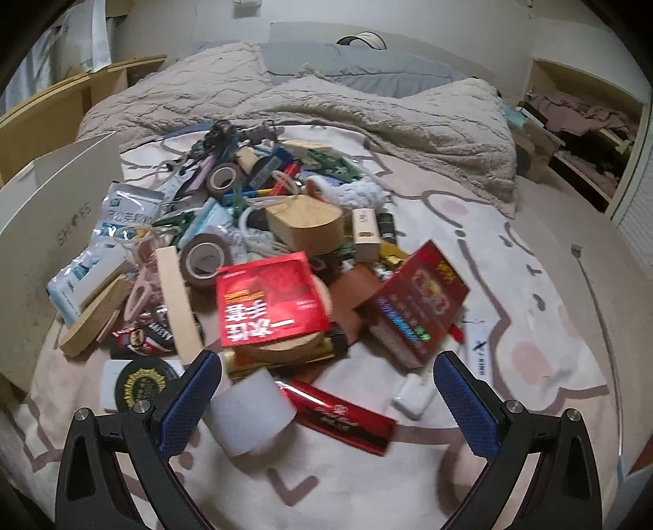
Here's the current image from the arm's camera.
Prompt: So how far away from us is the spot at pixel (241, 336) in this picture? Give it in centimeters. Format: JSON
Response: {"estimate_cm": 12.9}

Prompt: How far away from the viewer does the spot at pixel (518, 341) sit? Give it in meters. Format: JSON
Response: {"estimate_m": 0.168}

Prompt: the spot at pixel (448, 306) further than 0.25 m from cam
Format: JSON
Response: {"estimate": false}

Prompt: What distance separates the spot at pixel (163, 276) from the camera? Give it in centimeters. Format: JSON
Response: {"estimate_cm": 15.4}

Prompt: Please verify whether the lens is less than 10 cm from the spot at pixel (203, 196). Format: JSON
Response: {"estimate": false}

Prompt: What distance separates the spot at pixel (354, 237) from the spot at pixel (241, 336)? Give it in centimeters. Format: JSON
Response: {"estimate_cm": 11.7}

